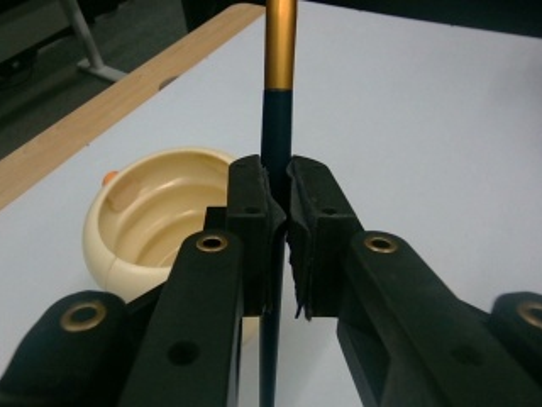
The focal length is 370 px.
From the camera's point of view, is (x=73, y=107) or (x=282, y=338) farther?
(x=73, y=107)

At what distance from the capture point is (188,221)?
262 mm

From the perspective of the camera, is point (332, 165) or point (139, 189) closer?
point (139, 189)

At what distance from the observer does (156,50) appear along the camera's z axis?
2035mm

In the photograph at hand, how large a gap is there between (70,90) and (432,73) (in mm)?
1807

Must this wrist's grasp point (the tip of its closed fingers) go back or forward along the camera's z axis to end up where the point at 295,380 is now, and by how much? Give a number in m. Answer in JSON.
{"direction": "forward", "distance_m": 0.110}

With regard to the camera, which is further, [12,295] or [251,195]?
[12,295]

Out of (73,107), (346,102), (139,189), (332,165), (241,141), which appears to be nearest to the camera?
(139,189)

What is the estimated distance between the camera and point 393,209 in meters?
0.304

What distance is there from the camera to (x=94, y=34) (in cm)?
222.8

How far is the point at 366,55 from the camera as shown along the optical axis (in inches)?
18.33

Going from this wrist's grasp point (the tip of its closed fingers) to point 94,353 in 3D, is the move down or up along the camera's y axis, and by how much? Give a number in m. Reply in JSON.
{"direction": "down", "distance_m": 0.020}

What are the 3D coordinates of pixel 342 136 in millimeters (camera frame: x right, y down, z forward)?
(70, -66, 367)

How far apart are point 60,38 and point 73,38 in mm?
74

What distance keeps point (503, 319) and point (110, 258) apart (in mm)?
154

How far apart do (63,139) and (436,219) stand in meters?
0.402

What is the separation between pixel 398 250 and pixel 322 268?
1.8cm

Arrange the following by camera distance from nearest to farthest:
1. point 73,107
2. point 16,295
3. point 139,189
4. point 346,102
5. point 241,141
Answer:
point 139,189
point 16,295
point 241,141
point 346,102
point 73,107

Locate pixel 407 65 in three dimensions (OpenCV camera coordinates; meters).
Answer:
(0.161, -0.164, 0.445)

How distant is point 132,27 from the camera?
89.58 inches

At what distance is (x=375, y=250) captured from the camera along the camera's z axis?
7.6 centimetres

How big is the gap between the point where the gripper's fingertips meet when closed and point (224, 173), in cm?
11.8

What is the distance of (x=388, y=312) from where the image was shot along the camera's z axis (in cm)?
6.1

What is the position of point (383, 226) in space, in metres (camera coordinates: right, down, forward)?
(0.088, 0.018, 0.293)

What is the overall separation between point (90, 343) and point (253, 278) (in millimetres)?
38

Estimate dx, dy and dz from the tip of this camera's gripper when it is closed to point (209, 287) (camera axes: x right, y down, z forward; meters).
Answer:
(-0.014, 0.013, -0.048)

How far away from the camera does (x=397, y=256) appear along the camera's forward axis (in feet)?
0.241
